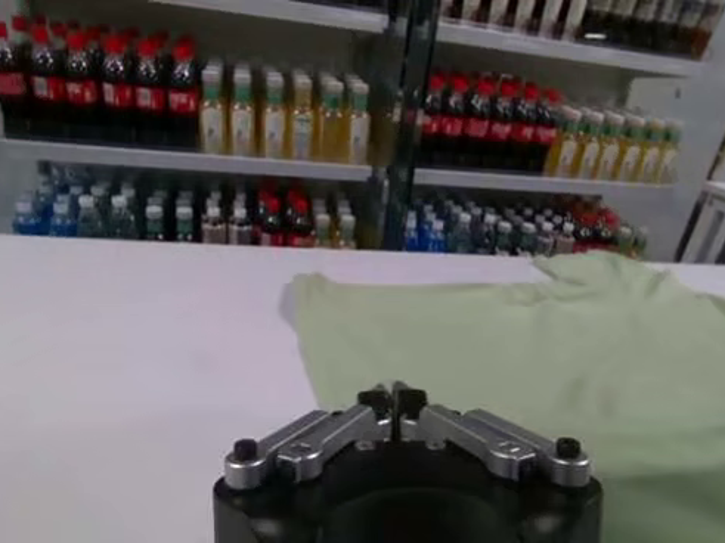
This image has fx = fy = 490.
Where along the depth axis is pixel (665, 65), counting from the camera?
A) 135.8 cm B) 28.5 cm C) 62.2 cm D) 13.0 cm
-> A
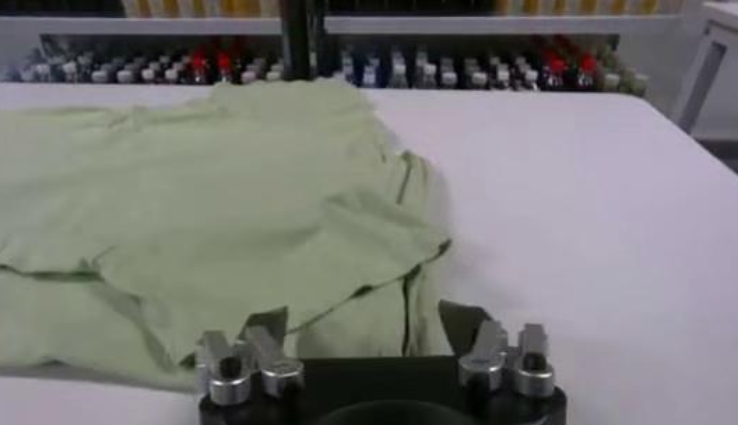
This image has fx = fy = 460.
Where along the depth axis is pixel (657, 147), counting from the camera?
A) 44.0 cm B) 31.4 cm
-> A
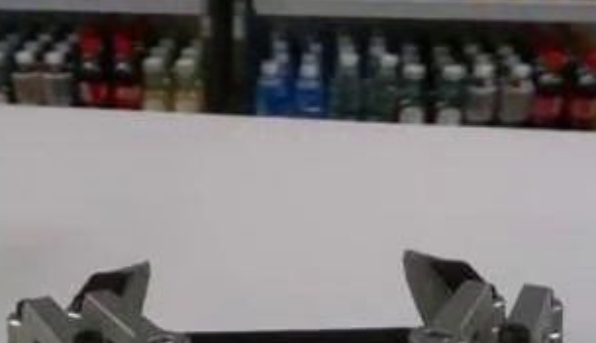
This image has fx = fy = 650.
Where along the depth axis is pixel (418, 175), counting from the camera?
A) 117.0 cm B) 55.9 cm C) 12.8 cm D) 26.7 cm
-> B
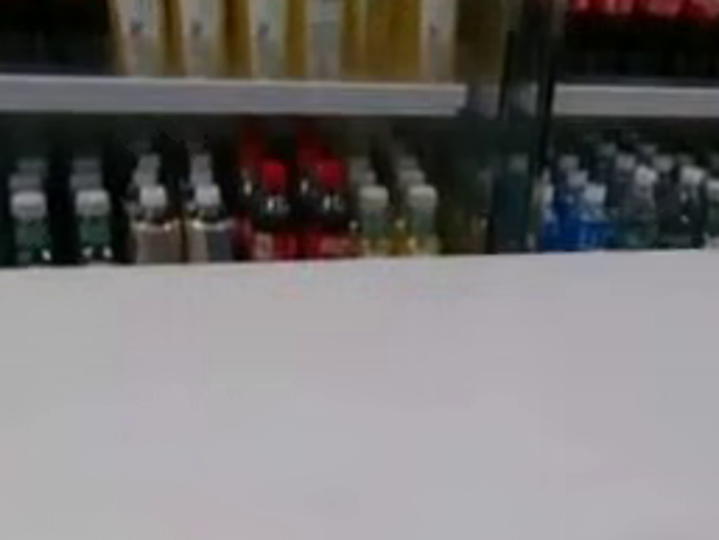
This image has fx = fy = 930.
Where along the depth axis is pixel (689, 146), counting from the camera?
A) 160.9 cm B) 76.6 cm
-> A
